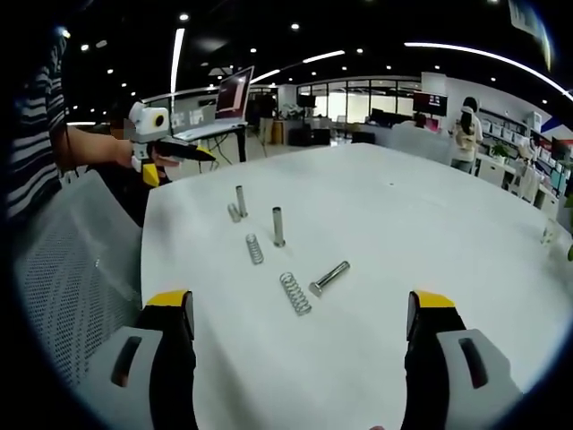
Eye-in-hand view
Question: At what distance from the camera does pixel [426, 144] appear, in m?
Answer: 0.88

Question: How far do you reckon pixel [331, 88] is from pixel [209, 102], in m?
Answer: 3.72

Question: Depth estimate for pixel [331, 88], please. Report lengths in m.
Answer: 4.99

